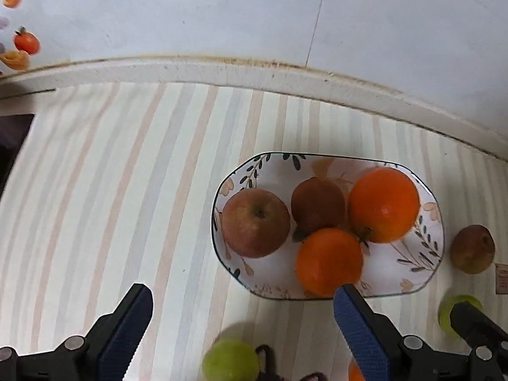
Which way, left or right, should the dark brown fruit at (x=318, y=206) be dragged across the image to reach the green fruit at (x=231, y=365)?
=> left
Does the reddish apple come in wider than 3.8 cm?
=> yes
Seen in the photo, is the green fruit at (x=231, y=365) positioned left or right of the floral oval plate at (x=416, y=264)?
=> left
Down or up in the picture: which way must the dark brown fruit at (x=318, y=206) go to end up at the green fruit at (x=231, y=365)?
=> down
